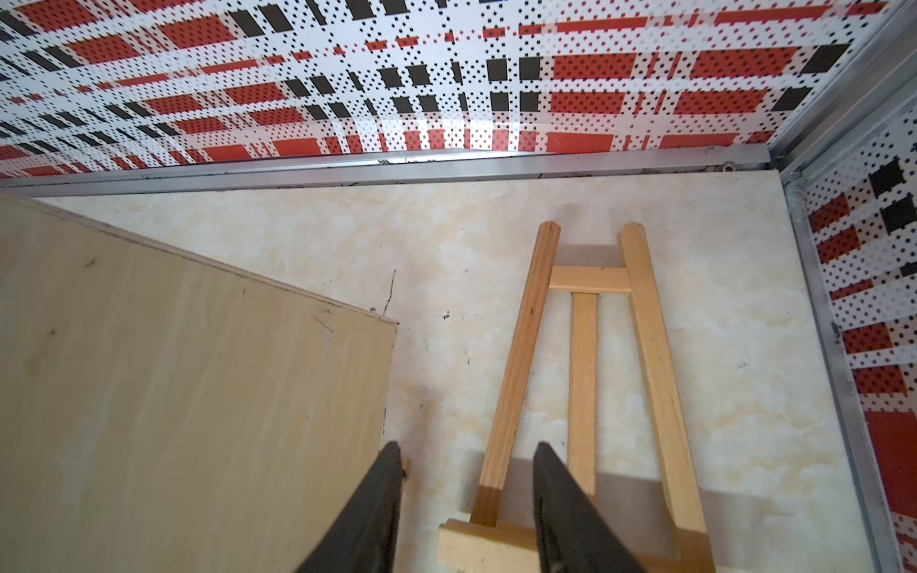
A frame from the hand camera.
The forward distance from the fingertips along the tool axis to the small bare wooden easel at [482, 546] is 51 mm.
The horizontal and vertical correction to target the small bare wooden easel at [482, 546] is 12 mm right and 146 mm down.
